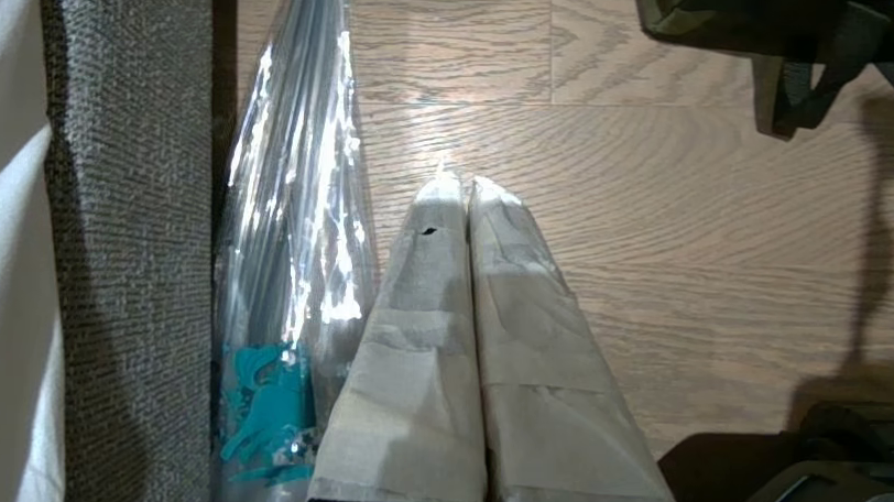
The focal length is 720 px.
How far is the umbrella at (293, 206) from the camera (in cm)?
55.5
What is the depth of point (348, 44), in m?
0.574
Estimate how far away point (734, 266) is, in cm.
58.6
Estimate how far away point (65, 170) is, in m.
0.291
